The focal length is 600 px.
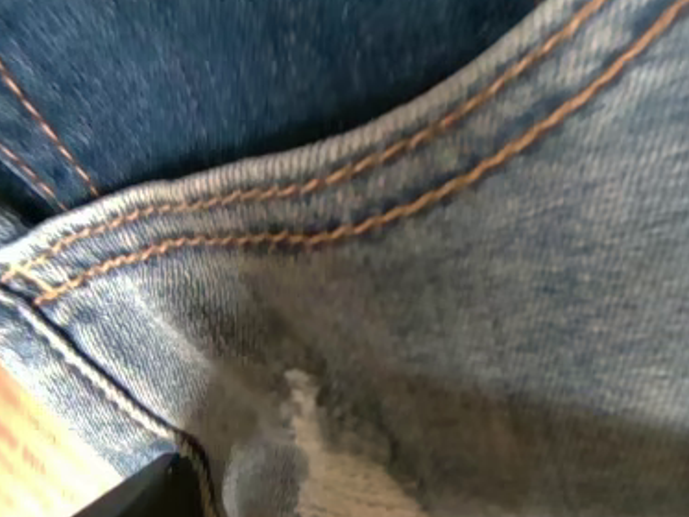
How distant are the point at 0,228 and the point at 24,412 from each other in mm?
38

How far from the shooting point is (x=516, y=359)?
0.244 ft

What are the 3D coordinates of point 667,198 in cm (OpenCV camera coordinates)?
(3.6, -0.7, 6.4)

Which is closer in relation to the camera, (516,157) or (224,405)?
(516,157)

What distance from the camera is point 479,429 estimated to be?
79 mm

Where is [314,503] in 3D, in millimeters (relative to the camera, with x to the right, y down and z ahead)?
(-4, 35, 85)

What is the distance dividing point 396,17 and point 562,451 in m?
0.058

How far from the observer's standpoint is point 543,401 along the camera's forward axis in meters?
0.075

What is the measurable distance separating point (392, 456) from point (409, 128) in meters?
0.046

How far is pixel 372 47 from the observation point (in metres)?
0.073

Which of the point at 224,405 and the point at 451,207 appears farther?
the point at 224,405

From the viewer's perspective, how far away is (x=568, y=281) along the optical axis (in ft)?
0.228

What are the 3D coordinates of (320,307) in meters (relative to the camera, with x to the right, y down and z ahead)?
(-0.003, 0.007, 0.082)

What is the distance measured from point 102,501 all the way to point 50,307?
0.032 m

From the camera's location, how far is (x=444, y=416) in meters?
0.080

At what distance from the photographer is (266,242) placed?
81mm

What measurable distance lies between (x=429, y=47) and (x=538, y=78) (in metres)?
0.014

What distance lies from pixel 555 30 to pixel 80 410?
0.091 m

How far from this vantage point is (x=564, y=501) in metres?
0.077

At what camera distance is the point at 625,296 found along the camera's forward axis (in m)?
0.068

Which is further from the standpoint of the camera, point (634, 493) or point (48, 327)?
point (48, 327)
